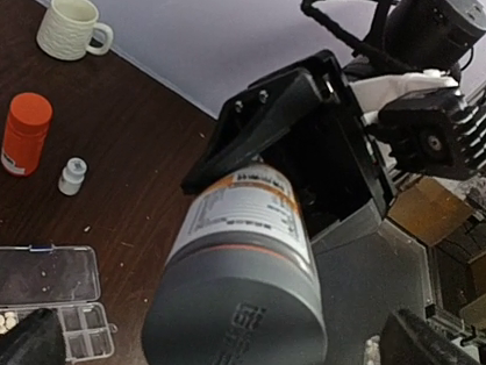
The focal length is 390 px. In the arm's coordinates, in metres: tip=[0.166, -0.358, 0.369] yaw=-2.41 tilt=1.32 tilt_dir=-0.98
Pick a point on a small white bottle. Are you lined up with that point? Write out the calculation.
Small white bottle: at (73, 172)
Spot straight below the gripper: (224, 337)
Error right in the image ≈ -0.046 m
Error up in the image ≈ 0.284 m
Image right, in the arm's axes = (cos(yaw), sin(yaw)) = (cos(-2.41), sin(-2.41)) = (-0.744, -0.668)
Image up, in the arm's axes = (-sin(yaw), cos(yaw)) = (0.668, -0.744)
Move = error right × image right + error up × image up = -0.046 × (-0.744, -0.668) + 0.284 × (0.668, -0.744) = (0.224, -0.181) m
New position = tip + move = (0.166, -0.358) + (0.224, -0.181) = (0.390, -0.539) m
Length of the move = √(0.224² + (-0.181)²) = 0.288 m
Lined up (within 0.02 m)? 0.288 ≥ 0.02, so no
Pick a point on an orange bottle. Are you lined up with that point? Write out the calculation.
Orange bottle: at (29, 114)
Spot straight below the gripper: (224, 337)
Error right in the image ≈ -0.120 m
Error up in the image ≈ 0.290 m
Image right, in the arm's axes = (cos(yaw), sin(yaw)) = (cos(-2.41), sin(-2.41)) = (-0.744, -0.668)
Image up, in the arm's axes = (-sin(yaw), cos(yaw)) = (0.668, -0.744)
Move = error right × image right + error up × image up = -0.120 × (-0.744, -0.668) + 0.290 × (0.668, -0.744) = (0.283, -0.136) m
New position = tip + move = (0.166, -0.358) + (0.283, -0.136) = (0.449, -0.494) m
Length of the move = √(0.283² + (-0.136)²) = 0.314 m
Lined up (within 0.02 m)? 0.314 ≥ 0.02, so no
